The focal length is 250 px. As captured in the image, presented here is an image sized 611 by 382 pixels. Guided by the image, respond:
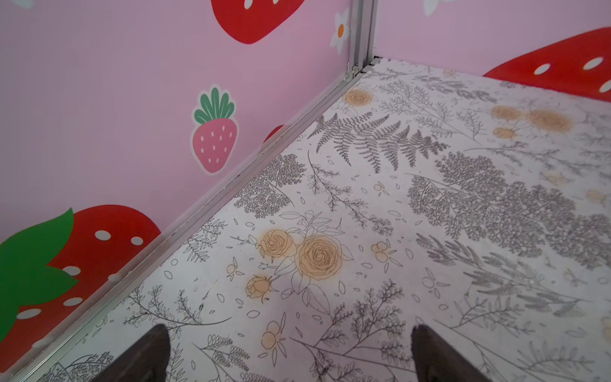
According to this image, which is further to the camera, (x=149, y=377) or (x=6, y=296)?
(x=6, y=296)

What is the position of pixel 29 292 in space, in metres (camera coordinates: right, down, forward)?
(-0.237, 0.081, 0.197)

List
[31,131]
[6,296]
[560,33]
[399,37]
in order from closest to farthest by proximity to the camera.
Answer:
[31,131] → [6,296] → [560,33] → [399,37]

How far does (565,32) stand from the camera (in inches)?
12.89

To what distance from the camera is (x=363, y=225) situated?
0.755 feet

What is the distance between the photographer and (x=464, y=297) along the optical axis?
0.19m

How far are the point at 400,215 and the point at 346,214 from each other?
1.91 inches

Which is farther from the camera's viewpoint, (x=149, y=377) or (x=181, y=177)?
(x=181, y=177)

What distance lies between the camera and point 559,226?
0.22 metres

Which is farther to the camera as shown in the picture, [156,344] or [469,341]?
[469,341]

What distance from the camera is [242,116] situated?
1.033 ft

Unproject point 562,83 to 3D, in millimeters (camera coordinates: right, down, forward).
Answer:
(342, -134, 354)

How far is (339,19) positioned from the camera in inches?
15.98

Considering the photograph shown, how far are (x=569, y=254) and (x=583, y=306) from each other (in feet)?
0.13

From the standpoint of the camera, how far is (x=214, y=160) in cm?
30.4

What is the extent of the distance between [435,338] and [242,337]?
142mm

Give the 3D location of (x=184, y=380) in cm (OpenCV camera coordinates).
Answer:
(-8.3, 12.1, 16.3)

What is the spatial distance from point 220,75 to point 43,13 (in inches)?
5.50

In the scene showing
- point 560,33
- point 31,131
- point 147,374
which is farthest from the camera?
point 560,33

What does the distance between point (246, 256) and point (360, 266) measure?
99mm

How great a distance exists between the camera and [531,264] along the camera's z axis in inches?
7.80

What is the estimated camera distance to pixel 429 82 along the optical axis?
37.4cm

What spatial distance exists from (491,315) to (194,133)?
30.2 cm
